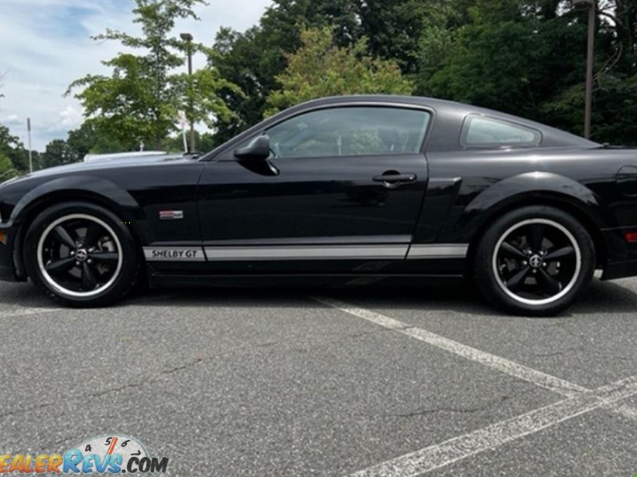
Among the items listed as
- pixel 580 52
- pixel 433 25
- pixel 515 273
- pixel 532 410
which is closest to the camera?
pixel 532 410

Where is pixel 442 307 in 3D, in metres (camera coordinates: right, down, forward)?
(0.85, 0.47, 3.56)

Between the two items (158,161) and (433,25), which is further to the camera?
(433,25)

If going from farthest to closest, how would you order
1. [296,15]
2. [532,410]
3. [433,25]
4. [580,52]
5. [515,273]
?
[296,15]
[433,25]
[580,52]
[515,273]
[532,410]

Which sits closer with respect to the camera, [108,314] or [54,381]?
[54,381]

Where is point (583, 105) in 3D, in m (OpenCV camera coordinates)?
(11.26, -5.66, 21.85)

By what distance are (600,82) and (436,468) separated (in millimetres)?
23790

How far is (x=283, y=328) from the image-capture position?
3135mm

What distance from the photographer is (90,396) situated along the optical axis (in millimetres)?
2275

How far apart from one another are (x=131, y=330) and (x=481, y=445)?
2089 mm

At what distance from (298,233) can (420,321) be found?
0.95 m

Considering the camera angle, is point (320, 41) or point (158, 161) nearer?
point (158, 161)

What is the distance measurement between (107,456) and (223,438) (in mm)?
392

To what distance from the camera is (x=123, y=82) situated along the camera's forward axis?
15.9 m

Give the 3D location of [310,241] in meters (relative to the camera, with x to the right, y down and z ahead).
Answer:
(-0.05, 0.02, 3.41)

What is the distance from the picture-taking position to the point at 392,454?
1.83m

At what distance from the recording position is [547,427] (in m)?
1.99

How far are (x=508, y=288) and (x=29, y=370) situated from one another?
271 cm

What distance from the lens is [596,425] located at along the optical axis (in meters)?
1.99

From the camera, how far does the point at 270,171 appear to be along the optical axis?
342cm

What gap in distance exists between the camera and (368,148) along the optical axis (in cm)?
347

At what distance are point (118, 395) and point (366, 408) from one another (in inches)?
41.7

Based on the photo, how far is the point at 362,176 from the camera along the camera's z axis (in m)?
3.34
